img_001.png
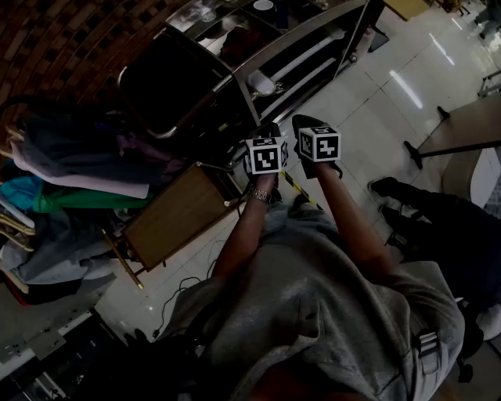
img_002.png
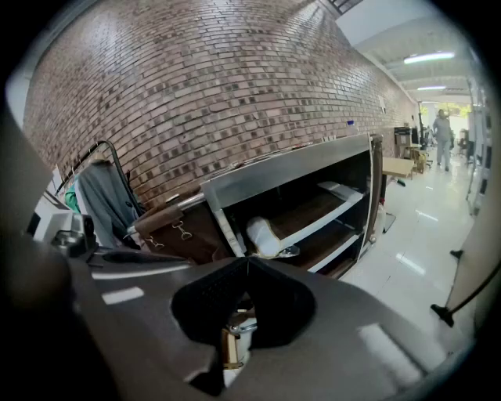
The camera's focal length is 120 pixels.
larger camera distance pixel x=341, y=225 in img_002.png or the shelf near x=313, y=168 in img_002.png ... pixel x=341, y=225 in img_002.png
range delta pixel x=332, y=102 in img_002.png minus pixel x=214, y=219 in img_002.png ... 48 cm
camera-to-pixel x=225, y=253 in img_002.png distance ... 36 cm
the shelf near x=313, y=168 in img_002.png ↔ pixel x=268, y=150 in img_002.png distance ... 54 cm
